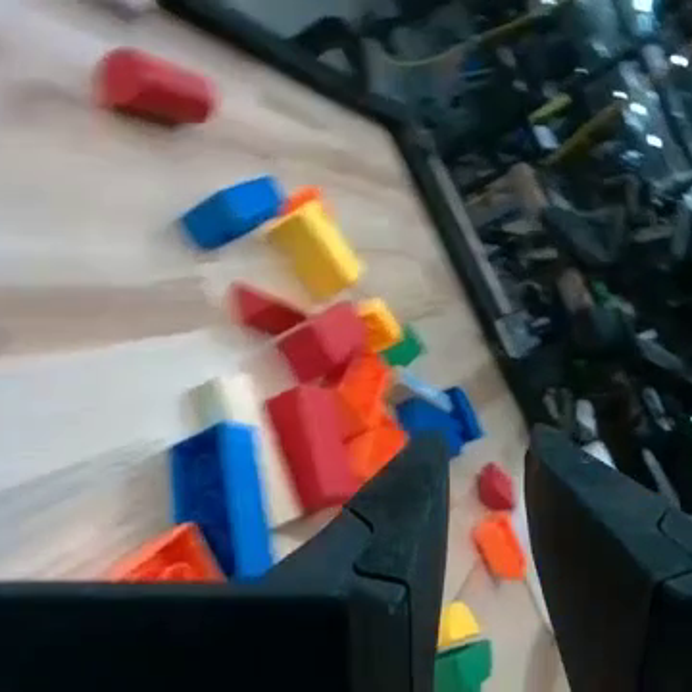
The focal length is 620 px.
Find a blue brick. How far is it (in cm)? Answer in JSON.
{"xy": [216, 483], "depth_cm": 25.1}
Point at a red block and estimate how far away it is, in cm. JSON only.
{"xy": [306, 414], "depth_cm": 32.0}
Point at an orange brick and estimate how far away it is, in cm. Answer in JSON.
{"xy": [498, 544], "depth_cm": 49.5}
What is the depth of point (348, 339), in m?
0.391
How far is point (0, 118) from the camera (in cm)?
26.2
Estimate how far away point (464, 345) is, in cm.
69.3
